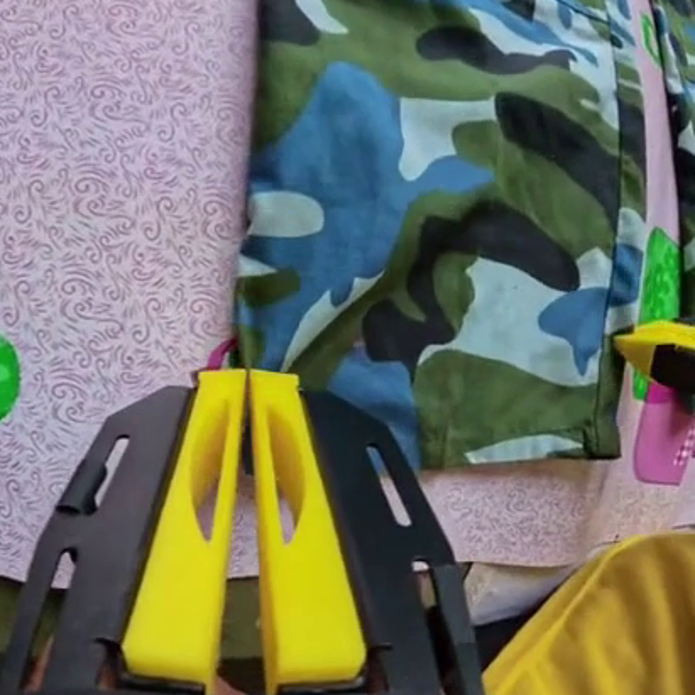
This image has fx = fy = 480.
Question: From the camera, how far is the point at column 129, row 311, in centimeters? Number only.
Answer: 15.7

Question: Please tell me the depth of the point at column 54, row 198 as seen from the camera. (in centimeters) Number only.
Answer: 14.0

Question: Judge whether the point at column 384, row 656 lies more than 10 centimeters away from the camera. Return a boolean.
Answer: False

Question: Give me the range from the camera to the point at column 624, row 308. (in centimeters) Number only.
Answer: 27.4

